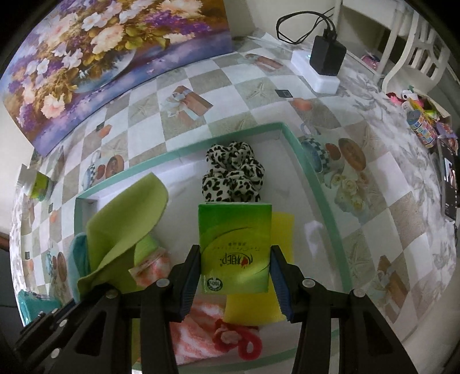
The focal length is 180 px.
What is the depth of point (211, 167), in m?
0.17
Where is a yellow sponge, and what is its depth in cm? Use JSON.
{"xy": [245, 309], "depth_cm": 12.7}
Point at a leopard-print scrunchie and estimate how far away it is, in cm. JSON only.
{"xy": [235, 175], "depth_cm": 15.7}
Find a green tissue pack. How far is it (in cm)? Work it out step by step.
Pixel: (235, 231)
Endpoints: (201, 248), (270, 248)
Span in the image = 270 - 201 = 69 px
Actual span ~ 4.5 cm
Depth = focal length * actual span / span in the image = 180 * 4.5 / 69 = 11.7 cm
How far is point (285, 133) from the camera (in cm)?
18.4
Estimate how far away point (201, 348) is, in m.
0.12
